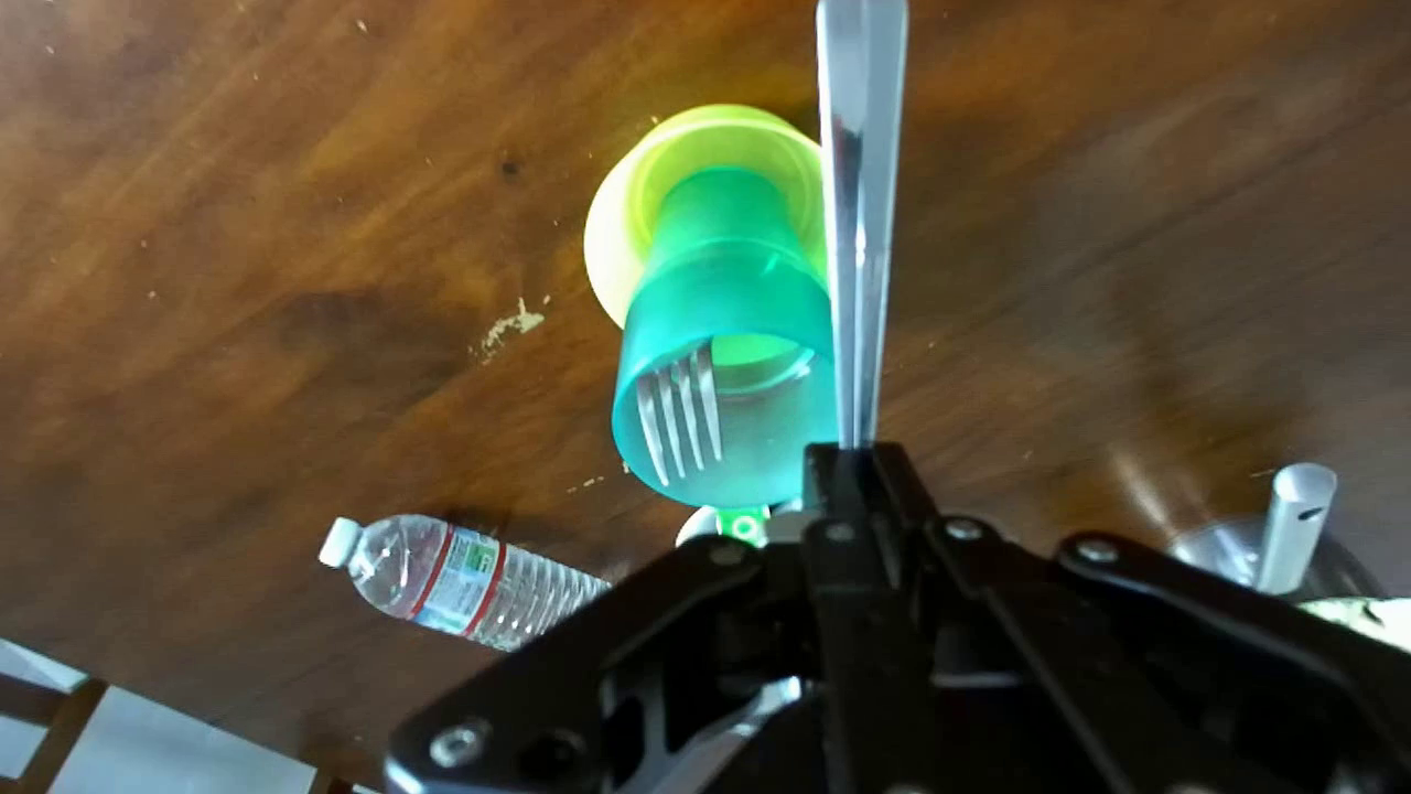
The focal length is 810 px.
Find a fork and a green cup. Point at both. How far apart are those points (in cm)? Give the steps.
Fork: pixel (664, 384), depth ≈ 26.6 cm
Green cup: pixel (732, 293), depth ≈ 26.0 cm
Offset across the image ≈ 3.7 cm
Depth offset = 26.6 − 26.0 = 0.6 cm
Distance = √(offset across the image² + depth offset²) = √(3.7² + 0.6²) = 3.7 cm
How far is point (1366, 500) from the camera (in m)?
0.52
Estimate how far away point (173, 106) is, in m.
0.34
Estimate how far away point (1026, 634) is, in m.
0.10
